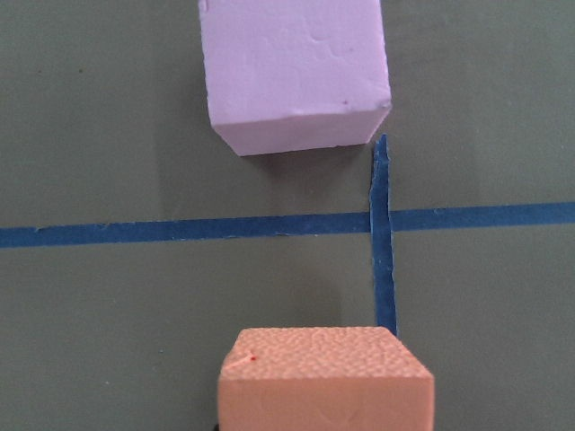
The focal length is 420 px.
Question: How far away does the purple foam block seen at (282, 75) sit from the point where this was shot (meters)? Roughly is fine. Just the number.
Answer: 0.14

